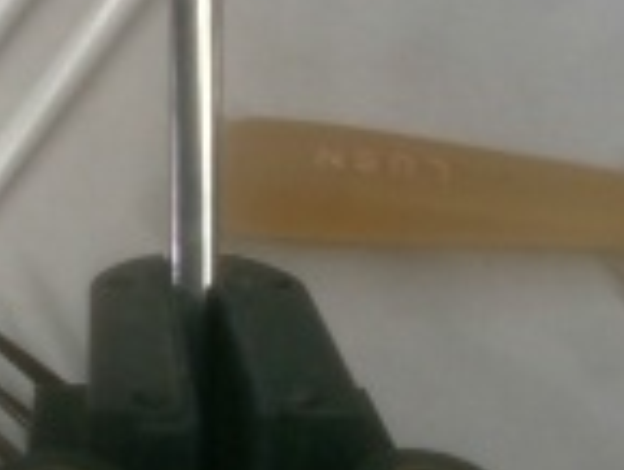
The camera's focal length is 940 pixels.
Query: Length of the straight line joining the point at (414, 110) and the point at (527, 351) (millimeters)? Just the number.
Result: 43
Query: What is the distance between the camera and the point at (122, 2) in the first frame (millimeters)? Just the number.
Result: 165
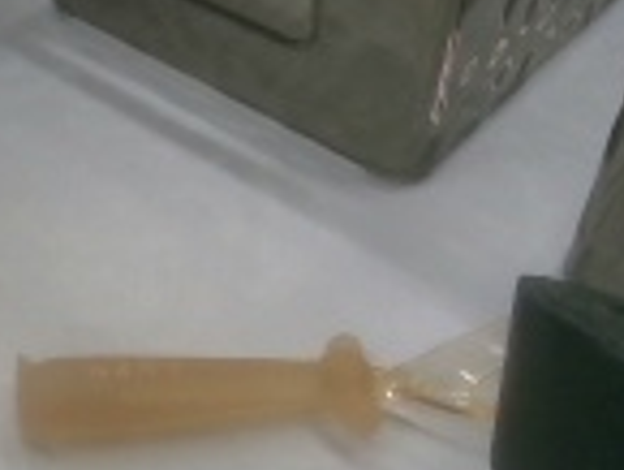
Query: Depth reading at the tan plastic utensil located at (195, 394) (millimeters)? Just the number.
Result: 202
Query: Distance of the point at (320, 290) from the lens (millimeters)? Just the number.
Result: 242
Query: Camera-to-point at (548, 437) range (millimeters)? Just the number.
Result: 96
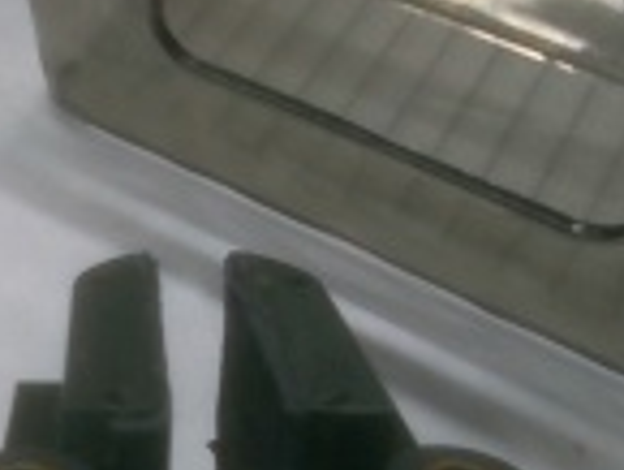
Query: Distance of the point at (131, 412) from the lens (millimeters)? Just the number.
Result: 72
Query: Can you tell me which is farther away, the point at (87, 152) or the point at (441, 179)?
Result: point at (87, 152)
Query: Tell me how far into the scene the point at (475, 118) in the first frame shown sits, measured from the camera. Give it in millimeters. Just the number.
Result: 165
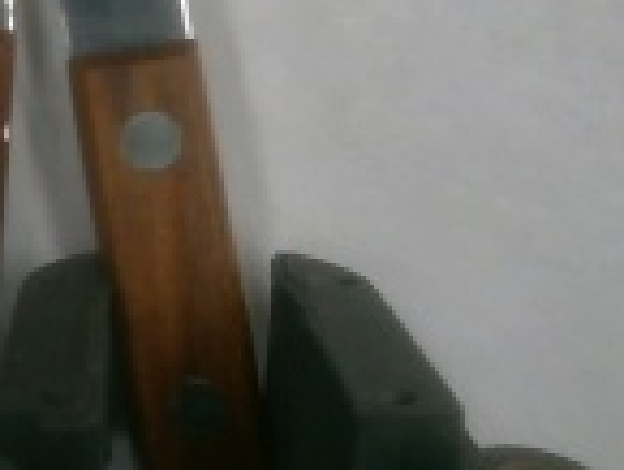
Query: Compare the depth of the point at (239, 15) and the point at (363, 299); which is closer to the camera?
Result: point at (363, 299)
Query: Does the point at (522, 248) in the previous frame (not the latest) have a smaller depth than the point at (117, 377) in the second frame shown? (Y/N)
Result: Y.
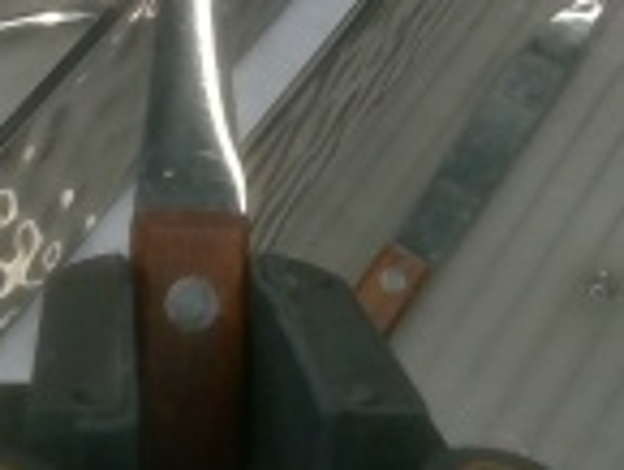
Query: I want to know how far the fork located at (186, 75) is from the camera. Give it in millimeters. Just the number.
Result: 90
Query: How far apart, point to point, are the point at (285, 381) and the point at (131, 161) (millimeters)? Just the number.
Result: 176
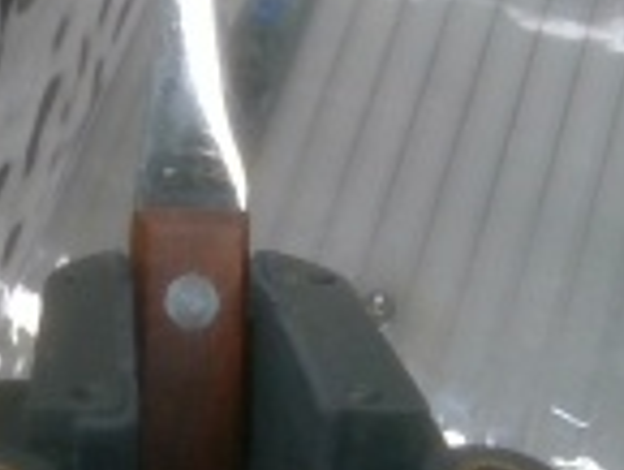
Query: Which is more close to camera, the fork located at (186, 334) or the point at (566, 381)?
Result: fork located at (186, 334)
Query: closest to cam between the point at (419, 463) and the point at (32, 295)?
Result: point at (419, 463)
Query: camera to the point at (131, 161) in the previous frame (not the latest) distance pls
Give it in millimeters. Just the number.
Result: 246
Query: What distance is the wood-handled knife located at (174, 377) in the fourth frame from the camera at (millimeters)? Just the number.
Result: 88
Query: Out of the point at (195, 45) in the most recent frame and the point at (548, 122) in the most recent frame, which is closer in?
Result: point at (195, 45) in the most recent frame
